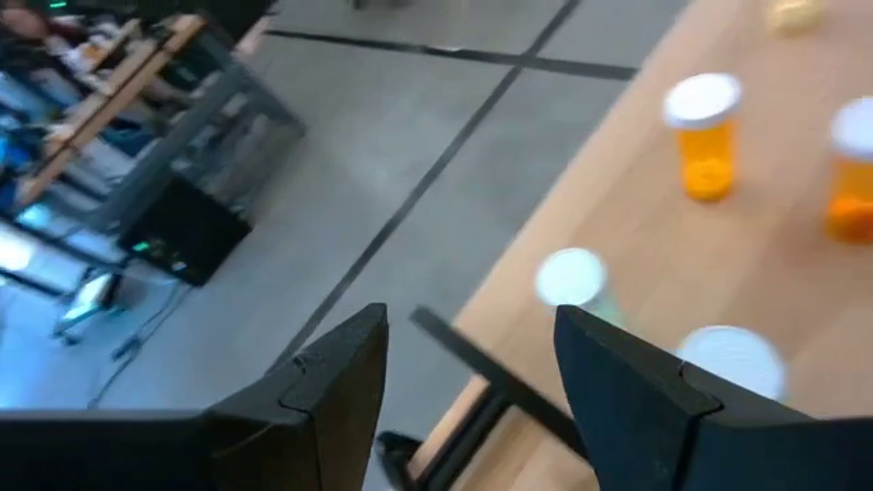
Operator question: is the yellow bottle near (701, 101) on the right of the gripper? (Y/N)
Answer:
Y
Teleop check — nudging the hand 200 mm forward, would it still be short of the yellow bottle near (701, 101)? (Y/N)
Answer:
N
